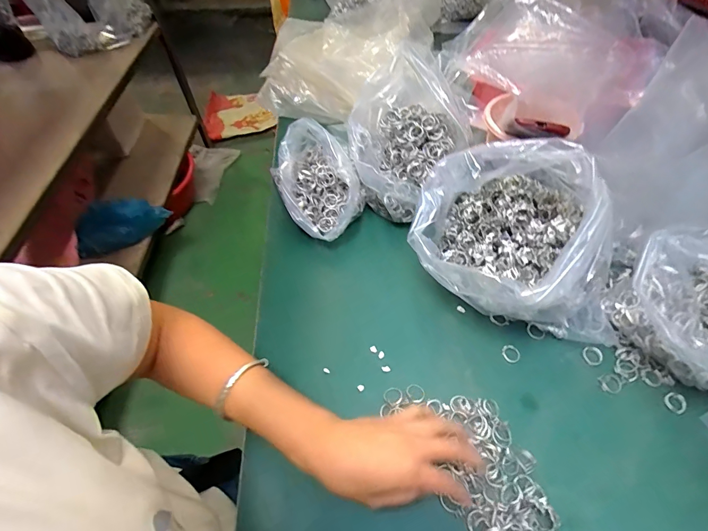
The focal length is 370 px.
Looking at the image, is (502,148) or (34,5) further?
(34,5)

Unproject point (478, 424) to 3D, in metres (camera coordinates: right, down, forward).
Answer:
(0.131, 0.167, 0.394)

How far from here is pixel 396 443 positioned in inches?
12.07

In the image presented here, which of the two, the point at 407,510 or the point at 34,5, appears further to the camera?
the point at 34,5

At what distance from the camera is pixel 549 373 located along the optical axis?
1.427 ft

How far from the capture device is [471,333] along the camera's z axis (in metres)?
0.47

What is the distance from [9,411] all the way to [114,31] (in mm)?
1373

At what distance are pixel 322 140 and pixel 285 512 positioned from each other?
459 millimetres

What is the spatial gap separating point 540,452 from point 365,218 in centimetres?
37.5

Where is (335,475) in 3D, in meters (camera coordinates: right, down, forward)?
(-0.015, 0.167, 0.298)

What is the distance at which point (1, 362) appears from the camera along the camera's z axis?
0.19 m

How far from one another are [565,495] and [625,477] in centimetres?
6.5

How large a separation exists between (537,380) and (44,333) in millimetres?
452

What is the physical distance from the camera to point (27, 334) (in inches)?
7.65

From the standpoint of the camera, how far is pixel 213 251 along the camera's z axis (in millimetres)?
1532

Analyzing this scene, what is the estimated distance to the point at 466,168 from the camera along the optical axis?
42.9 cm

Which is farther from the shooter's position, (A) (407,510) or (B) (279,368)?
(B) (279,368)

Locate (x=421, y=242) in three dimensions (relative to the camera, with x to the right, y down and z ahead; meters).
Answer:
(0.078, -0.026, 0.427)

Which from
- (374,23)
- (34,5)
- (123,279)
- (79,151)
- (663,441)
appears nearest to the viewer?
(123,279)

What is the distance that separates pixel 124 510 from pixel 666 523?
0.45m

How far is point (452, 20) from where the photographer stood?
972mm

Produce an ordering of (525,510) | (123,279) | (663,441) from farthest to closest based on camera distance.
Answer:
1. (663,441)
2. (525,510)
3. (123,279)

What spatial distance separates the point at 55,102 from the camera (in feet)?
3.61
